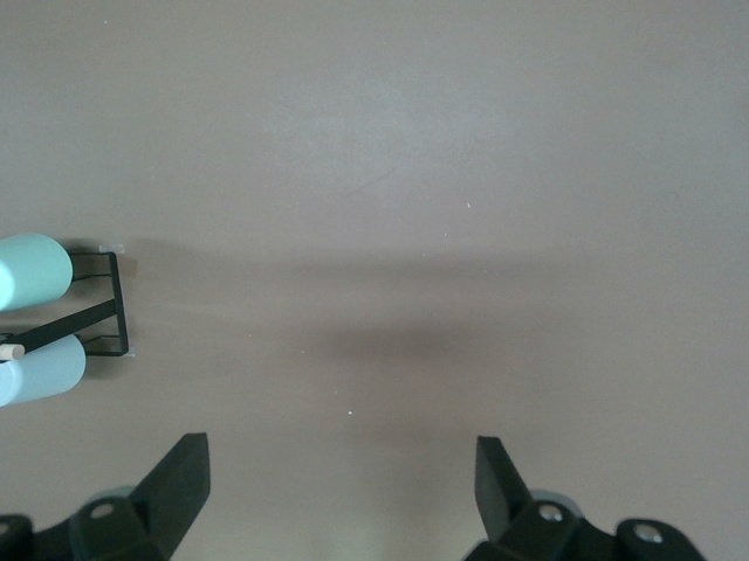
Q1. hmm, the mint cup at (32, 271)... left of my hand or right?
A1. left

Q2. Still short of the mint cup at (32, 271) after the jaws advance 200 mm straight ahead? Answer yes or no.
A2. yes

